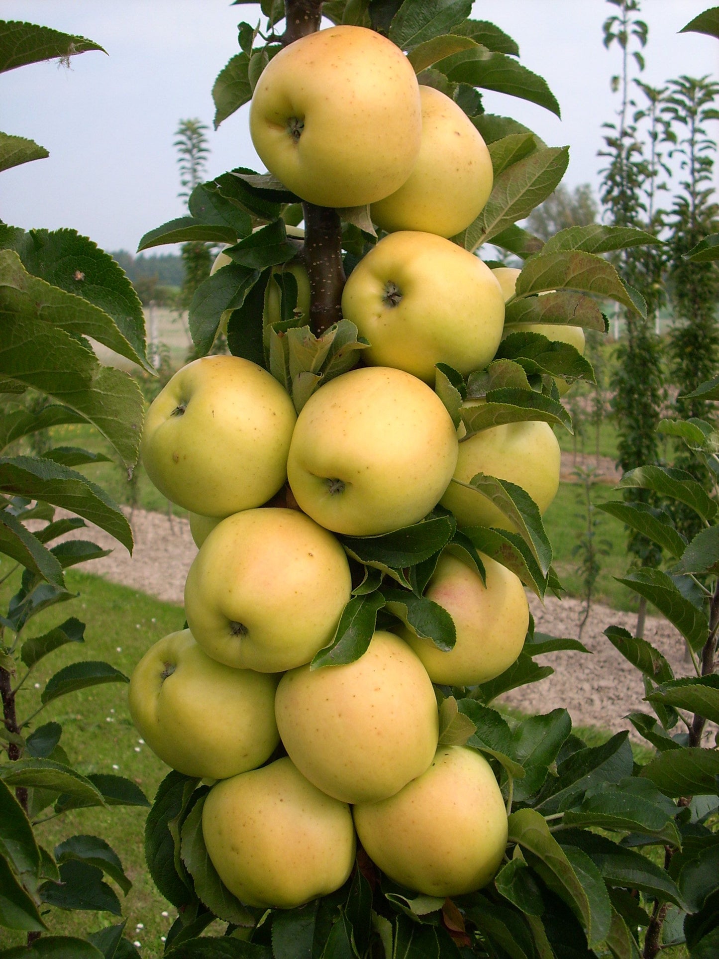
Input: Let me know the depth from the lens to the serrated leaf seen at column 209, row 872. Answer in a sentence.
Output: The depth of the serrated leaf seen at column 209, row 872 is 56.9 cm.
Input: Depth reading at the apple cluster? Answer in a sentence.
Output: Looking through the camera, the apple cluster is about 53.5 cm away.
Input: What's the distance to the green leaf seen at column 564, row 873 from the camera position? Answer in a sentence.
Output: From the viewpoint of this photo, the green leaf seen at column 564, row 873 is 52.0 cm away.
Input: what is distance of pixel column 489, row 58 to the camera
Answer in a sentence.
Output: The range from the camera to pixel column 489, row 58 is 60.0 cm.
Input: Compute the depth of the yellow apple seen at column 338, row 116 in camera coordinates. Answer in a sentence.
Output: From where the picture was taken, the yellow apple seen at column 338, row 116 is about 51.7 cm away.
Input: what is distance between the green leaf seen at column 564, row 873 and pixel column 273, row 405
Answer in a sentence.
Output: Measured in 3D, the distance from the green leaf seen at column 564, row 873 to pixel column 273, row 405 is 25.0 cm.
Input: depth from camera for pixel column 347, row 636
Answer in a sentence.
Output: The camera is separated from pixel column 347, row 636 by 52.9 cm.
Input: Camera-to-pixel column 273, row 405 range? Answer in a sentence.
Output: Along the camera's viewing axis, pixel column 273, row 405 is 55.8 cm out.
